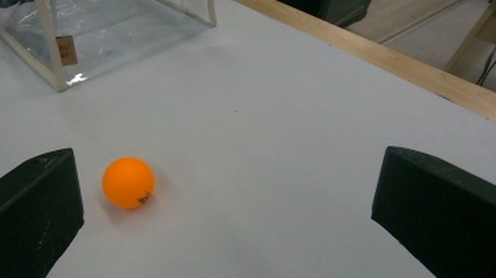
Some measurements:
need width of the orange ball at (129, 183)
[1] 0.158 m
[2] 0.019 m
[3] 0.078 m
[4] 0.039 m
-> 4
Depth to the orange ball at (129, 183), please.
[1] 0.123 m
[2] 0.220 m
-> 2
